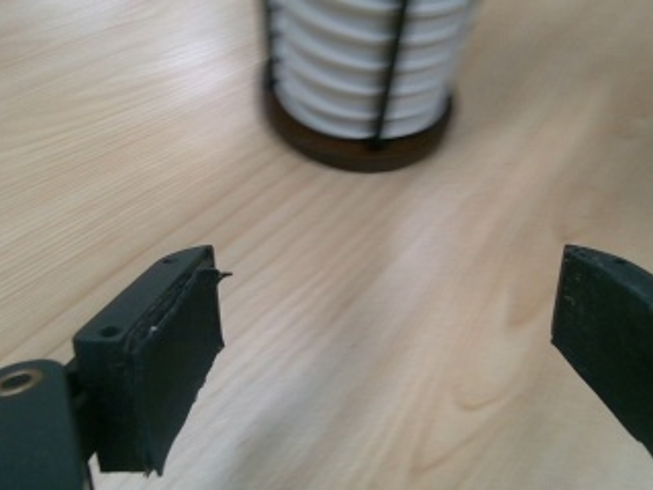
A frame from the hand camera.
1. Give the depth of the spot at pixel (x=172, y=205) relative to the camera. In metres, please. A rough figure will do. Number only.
0.20
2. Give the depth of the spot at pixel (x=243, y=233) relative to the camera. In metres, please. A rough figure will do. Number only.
0.19
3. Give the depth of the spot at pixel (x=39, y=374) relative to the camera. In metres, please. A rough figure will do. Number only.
0.06
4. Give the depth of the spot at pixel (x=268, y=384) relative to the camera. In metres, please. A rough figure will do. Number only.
0.16
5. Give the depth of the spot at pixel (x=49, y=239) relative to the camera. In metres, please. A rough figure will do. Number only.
0.18
